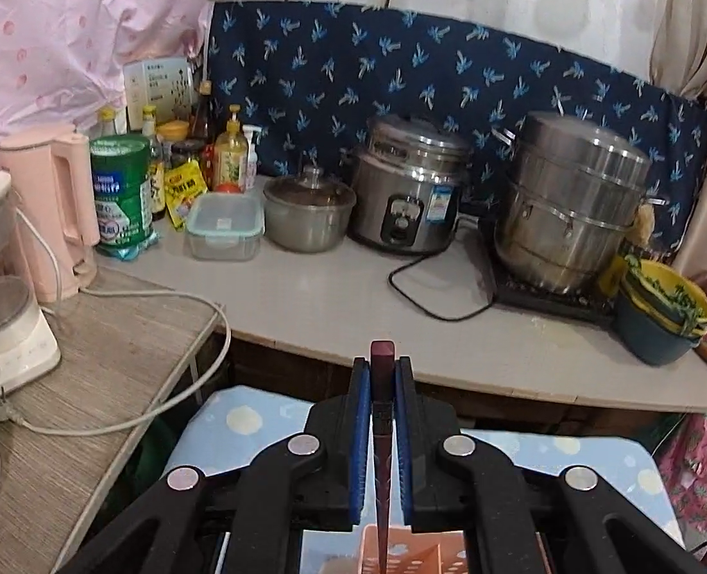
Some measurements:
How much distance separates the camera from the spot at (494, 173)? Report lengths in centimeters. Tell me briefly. Estimated at 96.3 centimetres.
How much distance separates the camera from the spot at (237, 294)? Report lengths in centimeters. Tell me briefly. Estimated at 63.0 centimetres.
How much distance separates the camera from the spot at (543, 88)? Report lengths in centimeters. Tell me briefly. Estimated at 80.4 centimetres.
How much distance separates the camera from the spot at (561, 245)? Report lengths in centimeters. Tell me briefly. Estimated at 63.7 centimetres.
